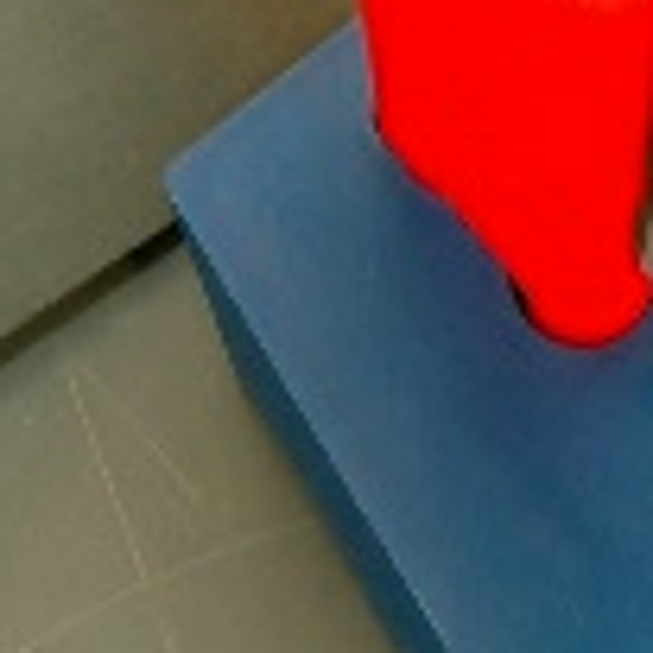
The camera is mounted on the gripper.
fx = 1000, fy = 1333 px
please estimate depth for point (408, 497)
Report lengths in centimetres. The picture puts point (408, 497) at a depth of 14.0 cm.
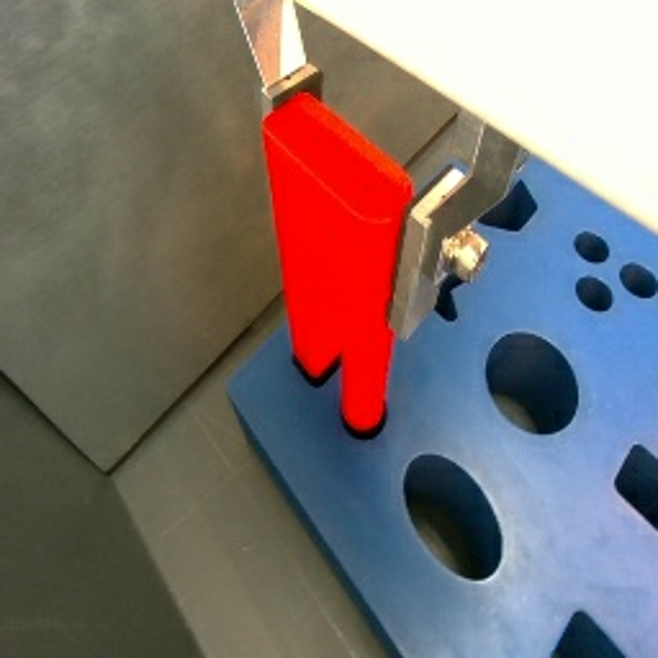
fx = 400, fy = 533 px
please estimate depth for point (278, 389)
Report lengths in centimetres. The picture puts point (278, 389) at a depth of 20.4 cm.
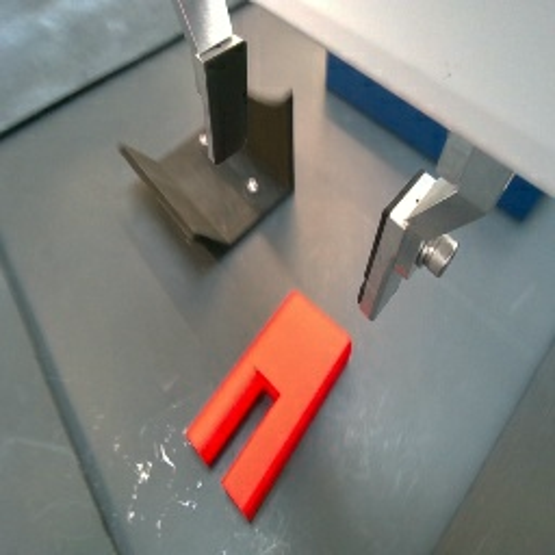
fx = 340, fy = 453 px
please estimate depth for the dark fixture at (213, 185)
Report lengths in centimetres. The picture puts the dark fixture at (213, 185) at a depth of 31.5 cm.
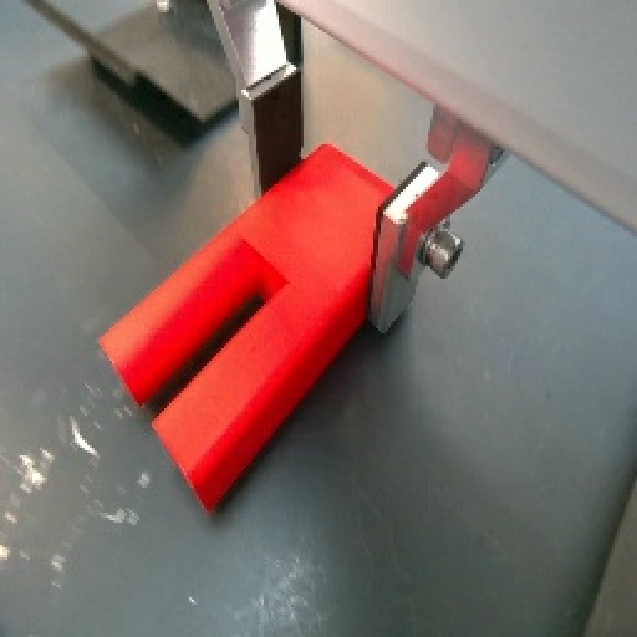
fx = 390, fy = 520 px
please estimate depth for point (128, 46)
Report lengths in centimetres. The picture puts point (128, 46) at a depth of 23.9 cm.
